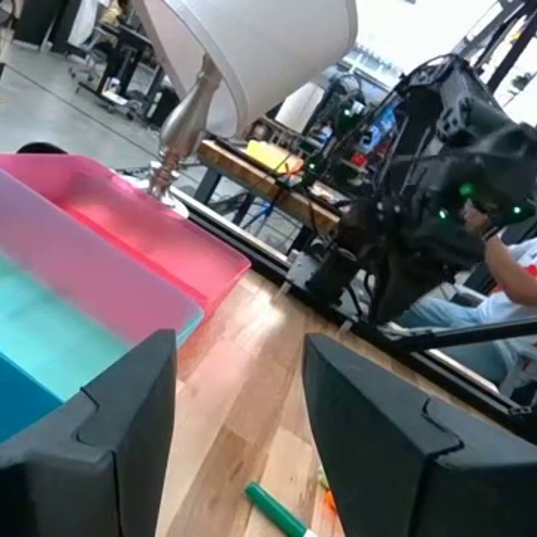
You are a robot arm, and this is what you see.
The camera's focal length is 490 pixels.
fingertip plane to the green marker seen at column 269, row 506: 15cm
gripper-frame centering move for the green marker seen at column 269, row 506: 3cm to the right, then 20cm down
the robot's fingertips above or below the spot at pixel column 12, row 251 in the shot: below
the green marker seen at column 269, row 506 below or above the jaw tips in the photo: below
